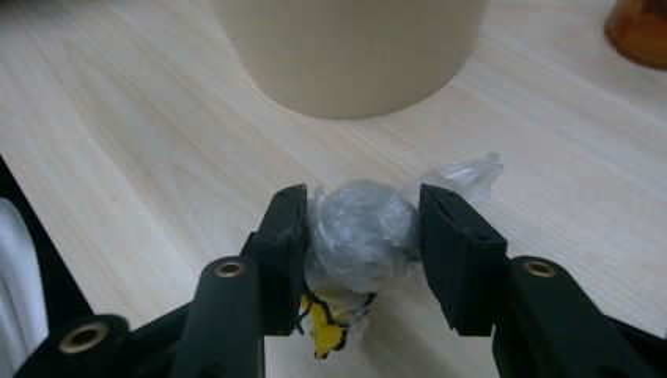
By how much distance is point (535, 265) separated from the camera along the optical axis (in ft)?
0.227

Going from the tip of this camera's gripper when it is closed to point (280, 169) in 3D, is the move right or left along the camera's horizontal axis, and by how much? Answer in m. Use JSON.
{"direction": "left", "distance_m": 0.033}

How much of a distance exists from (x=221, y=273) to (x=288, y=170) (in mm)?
96

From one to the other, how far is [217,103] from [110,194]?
7.1 centimetres

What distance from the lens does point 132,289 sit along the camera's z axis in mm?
147

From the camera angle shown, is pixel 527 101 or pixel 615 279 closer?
pixel 615 279

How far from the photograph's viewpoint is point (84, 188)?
173 mm

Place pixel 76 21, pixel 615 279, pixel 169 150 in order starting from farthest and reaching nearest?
1. pixel 76 21
2. pixel 169 150
3. pixel 615 279

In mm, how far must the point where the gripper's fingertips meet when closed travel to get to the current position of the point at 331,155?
56

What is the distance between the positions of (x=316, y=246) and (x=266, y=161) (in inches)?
3.16

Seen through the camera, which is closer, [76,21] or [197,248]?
[197,248]

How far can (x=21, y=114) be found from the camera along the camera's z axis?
20.4 cm

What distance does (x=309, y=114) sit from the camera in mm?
172

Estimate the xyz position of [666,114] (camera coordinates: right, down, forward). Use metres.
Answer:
(0.146, -0.033, 0.148)

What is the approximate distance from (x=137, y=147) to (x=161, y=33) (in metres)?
0.087

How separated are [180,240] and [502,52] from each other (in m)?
0.183

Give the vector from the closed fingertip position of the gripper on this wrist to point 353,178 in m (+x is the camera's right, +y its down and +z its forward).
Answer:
(0.000, -0.013, 0.042)

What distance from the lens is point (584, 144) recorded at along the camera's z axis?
5.80 inches

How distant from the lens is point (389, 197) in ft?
0.337

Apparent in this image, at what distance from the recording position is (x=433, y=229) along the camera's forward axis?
0.295ft

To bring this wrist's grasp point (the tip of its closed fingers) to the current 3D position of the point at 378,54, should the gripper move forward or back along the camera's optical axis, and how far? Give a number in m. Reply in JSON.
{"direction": "forward", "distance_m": 0.022}

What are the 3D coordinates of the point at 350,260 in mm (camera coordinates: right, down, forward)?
(5, 19, 92)

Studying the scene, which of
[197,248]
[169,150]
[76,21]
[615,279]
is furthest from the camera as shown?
[76,21]

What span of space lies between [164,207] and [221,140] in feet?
0.138

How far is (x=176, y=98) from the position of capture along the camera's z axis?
19.1 cm

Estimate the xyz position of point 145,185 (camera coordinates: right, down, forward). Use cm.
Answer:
(-9.3, -0.2, 16.9)
